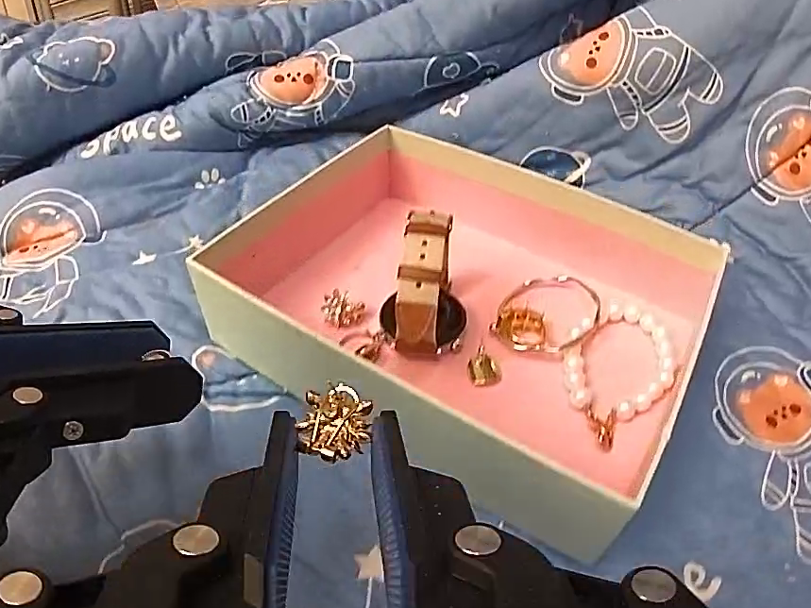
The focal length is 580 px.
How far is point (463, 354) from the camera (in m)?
0.26
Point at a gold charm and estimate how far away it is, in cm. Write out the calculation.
Position in the image: (334, 429)
Endpoints: (323, 459), (347, 385)
Span in pixels = sqrt((347 - 323)^2 + (459 - 385)^2) = 78 px
Actual span ≈ 1.8 cm
Depth = focal length * actual span / span in pixels = 580 * 1.8 / 78 = 13.4 cm
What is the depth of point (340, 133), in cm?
40.7
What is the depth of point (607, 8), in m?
0.38
